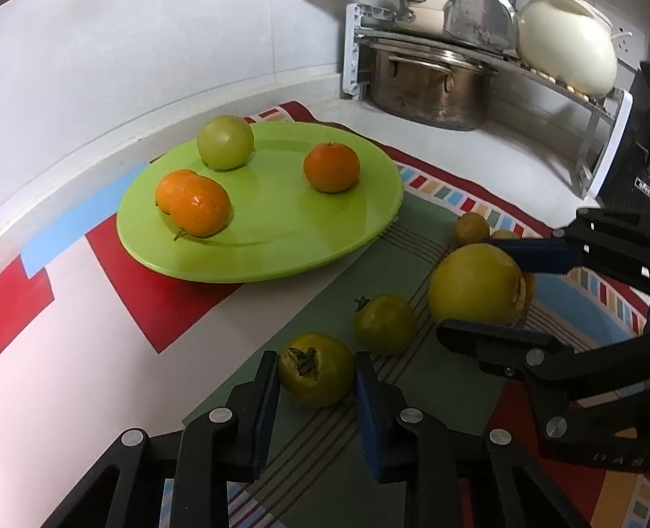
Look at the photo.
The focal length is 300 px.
Comparing how far the rack seen at (486, 54) and the patterned mat seen at (75, 322) are from the camera, the farther is the rack.
In camera coordinates, the steel pot seen at (430, 83) has a depth of 324 mm.
Looking through the camera, the point at (438, 255) is about 187 mm away.
Of the lime-green plate seen at (358, 241) and the lone orange seen at (332, 167), the one in front from the camera's view is the lime-green plate.
Of the point at (503, 98) and the small green persimmon seen at (316, 368), the more remote from the camera is the point at (503, 98).
The direct distance between the lone orange seen at (332, 167) and the rack seen at (486, 54) works out to 282 mm.
